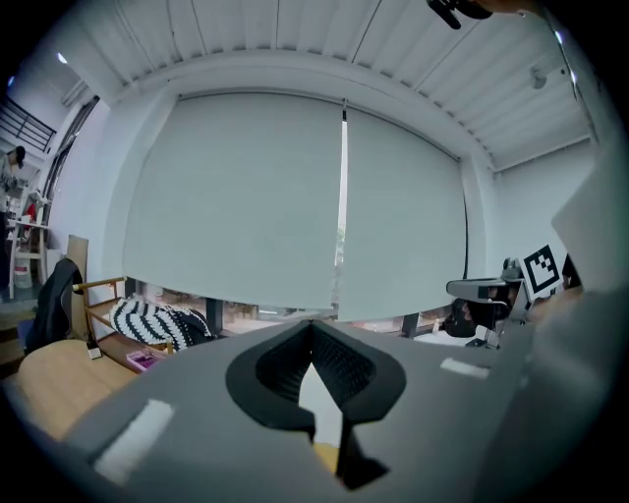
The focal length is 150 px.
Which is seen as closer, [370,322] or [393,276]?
[393,276]

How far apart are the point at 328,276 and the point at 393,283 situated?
542mm

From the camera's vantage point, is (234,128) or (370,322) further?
(370,322)

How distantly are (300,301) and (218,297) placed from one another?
53.7 centimetres

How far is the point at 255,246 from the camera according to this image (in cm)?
90.7

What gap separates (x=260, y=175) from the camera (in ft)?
3.041

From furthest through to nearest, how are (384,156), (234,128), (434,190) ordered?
(434,190) → (384,156) → (234,128)

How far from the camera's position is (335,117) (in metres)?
1.039

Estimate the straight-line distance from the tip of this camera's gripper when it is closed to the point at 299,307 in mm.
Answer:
898

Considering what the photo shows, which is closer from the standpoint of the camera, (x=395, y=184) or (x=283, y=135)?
(x=283, y=135)

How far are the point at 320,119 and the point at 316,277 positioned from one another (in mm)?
1282

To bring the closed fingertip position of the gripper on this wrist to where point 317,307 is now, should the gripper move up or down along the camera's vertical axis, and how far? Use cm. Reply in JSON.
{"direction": "down", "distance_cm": 33.8}

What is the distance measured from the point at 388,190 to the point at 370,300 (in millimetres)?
877

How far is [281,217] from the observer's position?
94.1cm

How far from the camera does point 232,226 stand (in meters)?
0.889

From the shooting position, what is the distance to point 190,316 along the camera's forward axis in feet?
1.915

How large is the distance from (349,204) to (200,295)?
1195 mm

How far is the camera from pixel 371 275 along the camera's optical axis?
101.4 cm

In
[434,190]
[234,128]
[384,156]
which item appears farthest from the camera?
[434,190]

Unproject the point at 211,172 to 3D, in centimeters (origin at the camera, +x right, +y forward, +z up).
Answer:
(-69.2, 87.2, 54.2)

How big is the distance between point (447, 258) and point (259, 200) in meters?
1.837

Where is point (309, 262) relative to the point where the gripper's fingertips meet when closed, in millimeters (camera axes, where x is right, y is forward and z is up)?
(-13, 848, -37)

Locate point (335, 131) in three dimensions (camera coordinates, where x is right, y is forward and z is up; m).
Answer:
(0.213, 1.031, 0.974)

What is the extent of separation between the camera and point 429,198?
1.184 metres

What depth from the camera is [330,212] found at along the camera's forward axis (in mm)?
995

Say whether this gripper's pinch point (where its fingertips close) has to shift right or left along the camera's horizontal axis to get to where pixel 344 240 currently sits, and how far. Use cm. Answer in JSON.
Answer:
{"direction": "right", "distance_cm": 22.6}

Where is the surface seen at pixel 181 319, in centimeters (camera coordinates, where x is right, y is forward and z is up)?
(-58.7, 51.5, -32.5)
